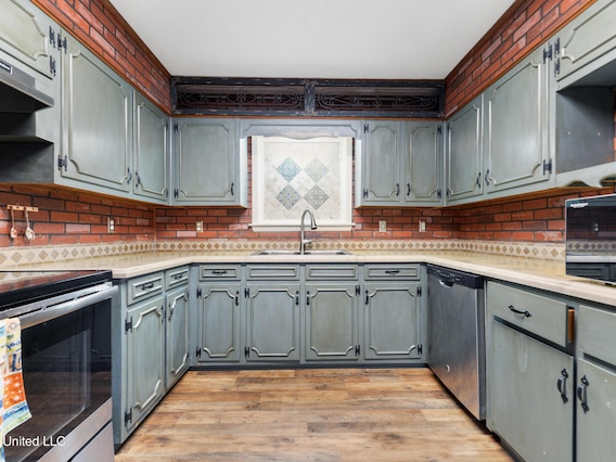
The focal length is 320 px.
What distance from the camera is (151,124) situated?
2521 millimetres

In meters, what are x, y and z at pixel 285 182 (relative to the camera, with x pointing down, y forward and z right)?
(-0.46, 3.11, -0.21)

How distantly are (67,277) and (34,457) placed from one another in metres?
0.57

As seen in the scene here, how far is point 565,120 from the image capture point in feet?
5.24

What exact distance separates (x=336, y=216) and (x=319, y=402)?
163 cm

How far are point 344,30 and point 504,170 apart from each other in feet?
4.58

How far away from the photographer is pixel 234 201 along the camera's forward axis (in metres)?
2.85

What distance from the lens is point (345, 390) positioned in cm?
220

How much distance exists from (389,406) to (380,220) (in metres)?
1.65

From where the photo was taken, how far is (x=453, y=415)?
1.89 meters

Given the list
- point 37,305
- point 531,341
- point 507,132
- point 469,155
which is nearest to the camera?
point 37,305

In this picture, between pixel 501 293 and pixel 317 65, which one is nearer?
pixel 501 293

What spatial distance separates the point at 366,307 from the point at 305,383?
715 mm

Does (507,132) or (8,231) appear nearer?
(8,231)

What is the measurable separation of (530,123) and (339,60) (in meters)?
1.45

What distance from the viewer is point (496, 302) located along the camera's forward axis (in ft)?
5.33

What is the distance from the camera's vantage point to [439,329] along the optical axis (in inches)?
88.4

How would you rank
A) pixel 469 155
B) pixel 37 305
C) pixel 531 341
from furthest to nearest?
pixel 469 155 > pixel 531 341 > pixel 37 305

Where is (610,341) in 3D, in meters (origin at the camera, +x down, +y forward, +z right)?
(0.35, 1.01, 0.97)

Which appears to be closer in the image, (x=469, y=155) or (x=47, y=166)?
(x=47, y=166)

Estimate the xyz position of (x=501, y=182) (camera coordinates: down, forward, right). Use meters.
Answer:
(-0.31, 2.04, 1.24)

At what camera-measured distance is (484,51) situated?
2.30 m

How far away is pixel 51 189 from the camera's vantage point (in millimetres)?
1881
